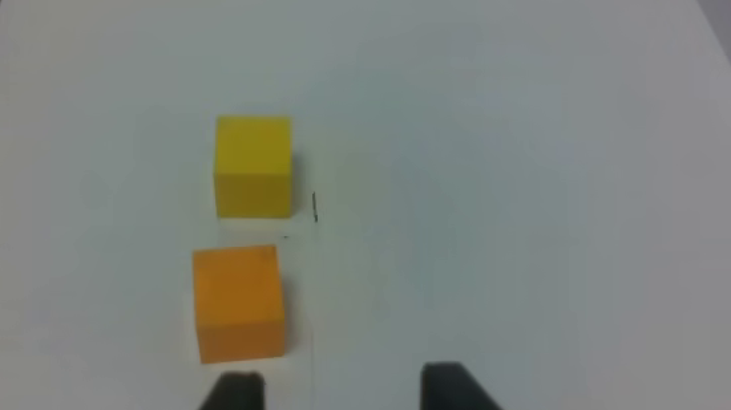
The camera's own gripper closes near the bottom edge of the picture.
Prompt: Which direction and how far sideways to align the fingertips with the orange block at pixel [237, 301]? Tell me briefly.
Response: Something like 0.028 metres left.

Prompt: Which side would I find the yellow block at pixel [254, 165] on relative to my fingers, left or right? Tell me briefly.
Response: Confirmed: left.

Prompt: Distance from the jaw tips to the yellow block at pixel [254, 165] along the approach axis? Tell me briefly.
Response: Roughly 0.276 metres.

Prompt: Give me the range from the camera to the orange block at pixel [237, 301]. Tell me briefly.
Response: Roughly 0.359 metres from the viewpoint.

